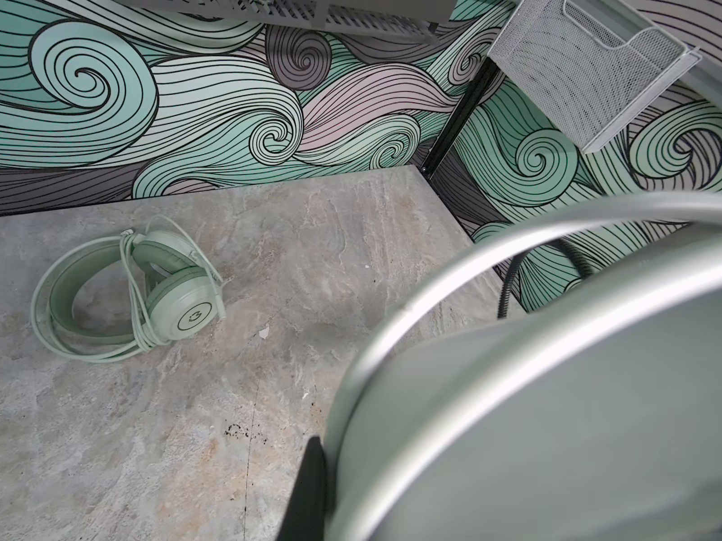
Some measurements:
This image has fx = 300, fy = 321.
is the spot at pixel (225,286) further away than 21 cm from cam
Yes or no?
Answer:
yes
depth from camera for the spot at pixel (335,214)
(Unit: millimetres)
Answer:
680 mm
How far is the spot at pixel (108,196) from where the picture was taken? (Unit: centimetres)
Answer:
51.1 cm
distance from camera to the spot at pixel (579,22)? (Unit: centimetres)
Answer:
54.5 cm
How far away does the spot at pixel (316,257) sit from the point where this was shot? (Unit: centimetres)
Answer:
59.9 cm
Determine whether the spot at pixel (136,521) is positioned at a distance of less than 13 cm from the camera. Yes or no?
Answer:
no
